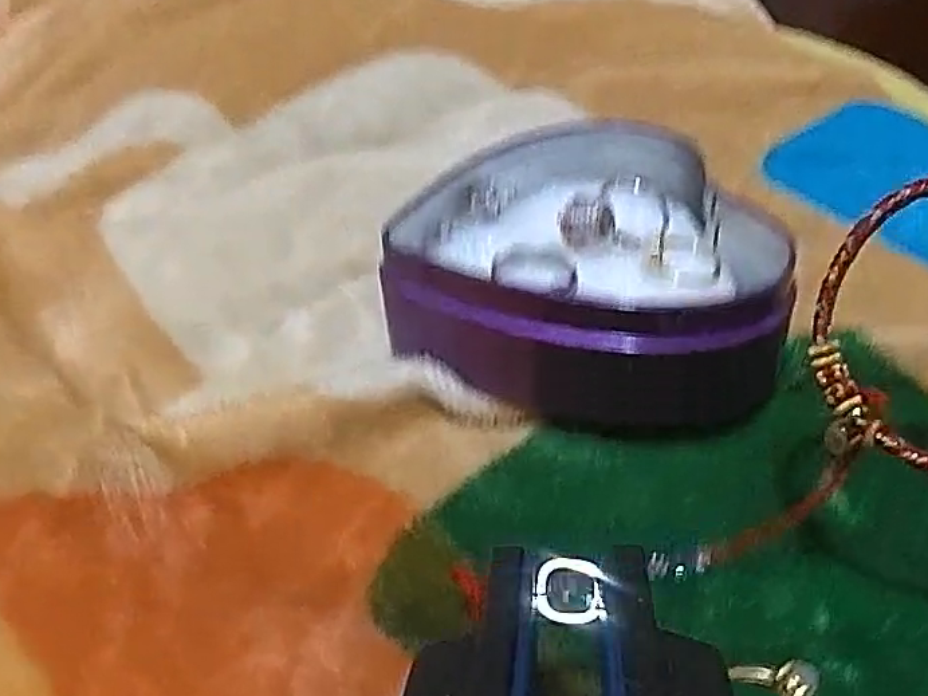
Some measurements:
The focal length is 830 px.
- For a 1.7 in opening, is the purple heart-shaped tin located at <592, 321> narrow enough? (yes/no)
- No
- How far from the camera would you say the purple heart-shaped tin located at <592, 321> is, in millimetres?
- 175 mm
